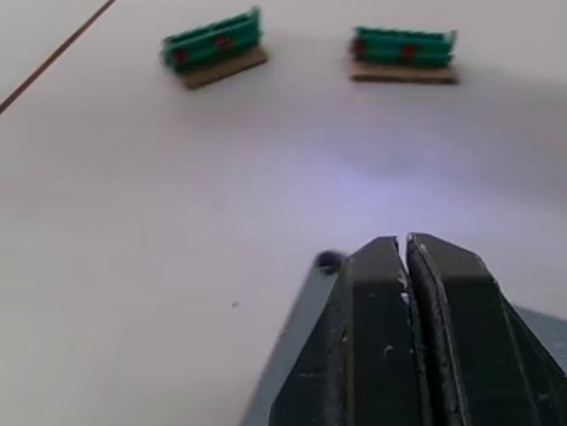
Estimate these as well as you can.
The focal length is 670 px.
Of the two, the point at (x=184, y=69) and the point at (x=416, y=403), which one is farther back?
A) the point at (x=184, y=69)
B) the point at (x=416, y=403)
A
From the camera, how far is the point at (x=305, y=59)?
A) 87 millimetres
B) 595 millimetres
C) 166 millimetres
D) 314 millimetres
D
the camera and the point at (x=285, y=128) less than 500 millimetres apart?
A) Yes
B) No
A
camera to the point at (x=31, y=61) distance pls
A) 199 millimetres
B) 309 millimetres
B
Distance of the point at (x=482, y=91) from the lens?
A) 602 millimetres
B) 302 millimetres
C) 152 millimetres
B
